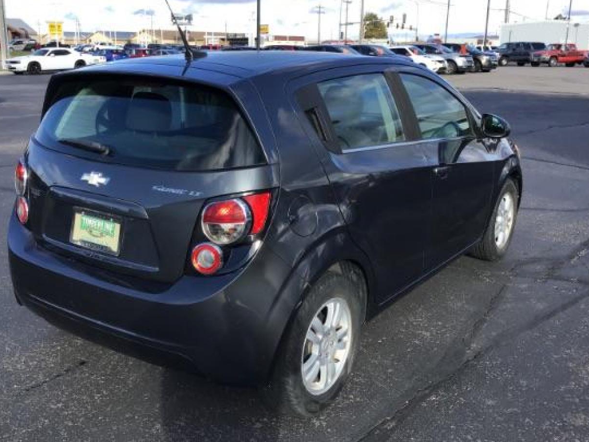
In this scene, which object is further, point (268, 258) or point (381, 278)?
point (381, 278)

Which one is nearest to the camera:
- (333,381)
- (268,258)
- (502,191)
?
(268,258)

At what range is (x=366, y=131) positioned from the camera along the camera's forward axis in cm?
343

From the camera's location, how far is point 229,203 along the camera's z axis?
2617 millimetres

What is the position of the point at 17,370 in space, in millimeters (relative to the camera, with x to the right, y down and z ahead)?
(-1485, 801, 3405)

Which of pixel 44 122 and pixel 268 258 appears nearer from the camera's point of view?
pixel 268 258

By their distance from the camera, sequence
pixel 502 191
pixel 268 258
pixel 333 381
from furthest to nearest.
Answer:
pixel 502 191 → pixel 333 381 → pixel 268 258

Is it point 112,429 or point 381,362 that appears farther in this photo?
point 381,362

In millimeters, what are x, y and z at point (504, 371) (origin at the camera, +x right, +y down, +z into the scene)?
(1134, 812, 3517)

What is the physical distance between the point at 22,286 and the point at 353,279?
166 cm

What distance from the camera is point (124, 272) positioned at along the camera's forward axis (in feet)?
9.24

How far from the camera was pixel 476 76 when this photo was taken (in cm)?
3531

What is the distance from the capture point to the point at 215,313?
262 centimetres

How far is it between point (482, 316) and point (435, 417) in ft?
4.36

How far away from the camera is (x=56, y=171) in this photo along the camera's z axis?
9.88ft

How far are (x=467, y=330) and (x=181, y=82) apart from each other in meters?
2.34

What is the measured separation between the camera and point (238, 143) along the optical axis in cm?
272

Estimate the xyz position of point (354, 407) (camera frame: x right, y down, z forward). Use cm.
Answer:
(29, 91, 315)

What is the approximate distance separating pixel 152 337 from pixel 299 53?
1.76 meters

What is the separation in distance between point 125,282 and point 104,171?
50cm

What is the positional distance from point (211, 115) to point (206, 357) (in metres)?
1.05

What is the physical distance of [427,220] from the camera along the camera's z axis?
12.4ft

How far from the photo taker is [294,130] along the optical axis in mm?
2885
